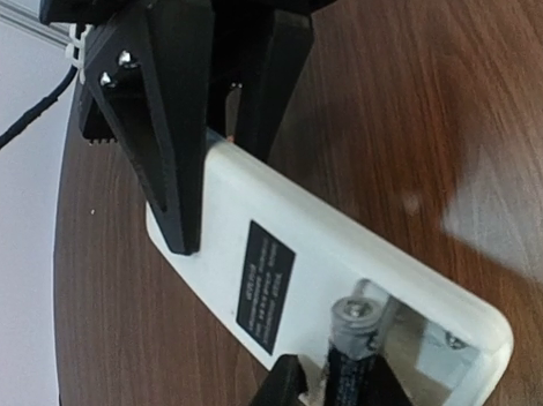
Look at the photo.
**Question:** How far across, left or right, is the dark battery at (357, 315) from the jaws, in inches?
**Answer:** 0.2 inches to the right.

